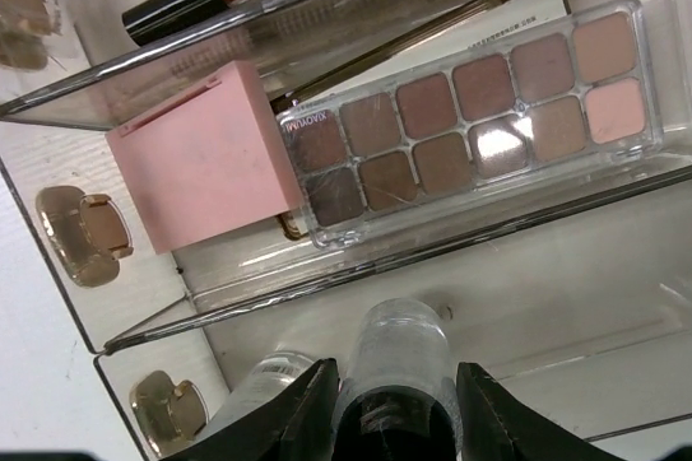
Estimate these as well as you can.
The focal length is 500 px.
Prompt: If a cloth were dragged sideways across the view toward the left, which would be the final one it met, the pink square at pixel (203, 158) or the brown palette at pixel (470, 120)?
Response: The pink square.

Prompt: After a vertical flip (top swapped with bottom), which half of the image would the brown palette at pixel (470, 120) be in, right or left?
Response: Right.

